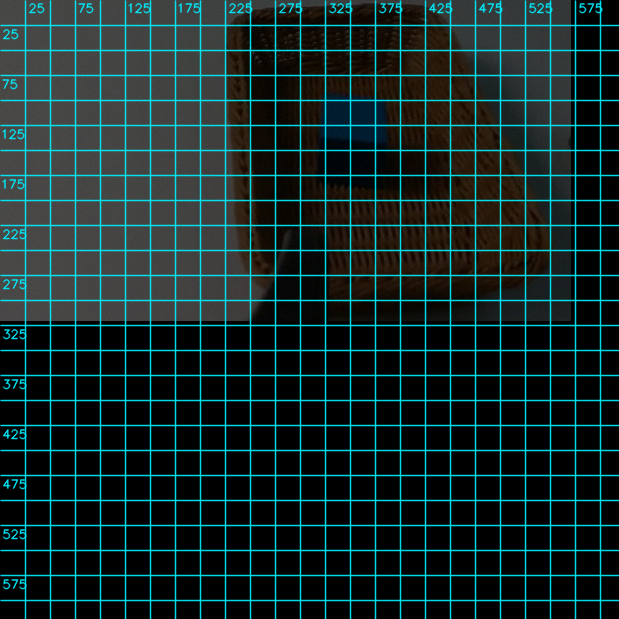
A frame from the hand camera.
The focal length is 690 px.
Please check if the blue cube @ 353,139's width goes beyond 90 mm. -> No
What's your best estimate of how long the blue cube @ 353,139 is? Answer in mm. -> About 69 mm
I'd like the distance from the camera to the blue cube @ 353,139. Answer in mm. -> About 509 mm
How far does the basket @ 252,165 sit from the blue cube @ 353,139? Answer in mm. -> About 77 mm
